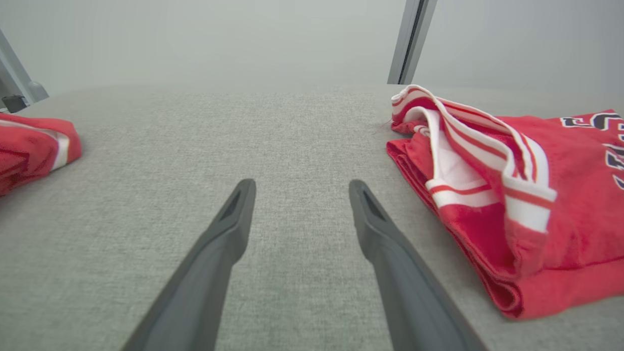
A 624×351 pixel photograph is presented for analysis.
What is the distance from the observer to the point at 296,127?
0.23m

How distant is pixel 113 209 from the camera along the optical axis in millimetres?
157

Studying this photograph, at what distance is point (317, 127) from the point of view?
0.23 meters

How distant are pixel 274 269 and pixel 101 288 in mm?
88

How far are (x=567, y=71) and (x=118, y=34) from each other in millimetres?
1129

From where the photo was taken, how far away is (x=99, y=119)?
0.819 ft

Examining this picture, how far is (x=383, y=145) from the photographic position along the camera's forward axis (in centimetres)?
21.1

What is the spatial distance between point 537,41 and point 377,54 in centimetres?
38.4

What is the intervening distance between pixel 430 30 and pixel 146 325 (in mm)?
698

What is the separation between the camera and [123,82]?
25.20 inches

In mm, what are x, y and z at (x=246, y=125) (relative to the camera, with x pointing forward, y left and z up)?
(236, 64, 48)

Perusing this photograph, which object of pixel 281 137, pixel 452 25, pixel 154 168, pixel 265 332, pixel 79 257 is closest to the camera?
pixel 265 332

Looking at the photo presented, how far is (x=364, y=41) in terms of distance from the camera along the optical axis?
1.864 ft

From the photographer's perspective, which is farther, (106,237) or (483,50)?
(483,50)

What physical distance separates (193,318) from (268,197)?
0.362 feet

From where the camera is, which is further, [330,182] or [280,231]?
[330,182]

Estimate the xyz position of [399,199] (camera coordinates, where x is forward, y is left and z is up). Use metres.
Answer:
(0.164, -0.059, -0.016)

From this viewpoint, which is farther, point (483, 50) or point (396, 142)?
point (483, 50)

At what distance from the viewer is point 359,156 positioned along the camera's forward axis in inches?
7.82

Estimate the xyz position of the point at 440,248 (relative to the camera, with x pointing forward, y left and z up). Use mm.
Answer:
(140, -73, -41)

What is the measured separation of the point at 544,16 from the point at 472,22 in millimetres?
162

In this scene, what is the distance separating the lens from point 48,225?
0.15 m

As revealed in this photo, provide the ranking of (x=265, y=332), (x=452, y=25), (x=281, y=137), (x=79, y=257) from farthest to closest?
(x=452, y=25) → (x=281, y=137) → (x=79, y=257) → (x=265, y=332)
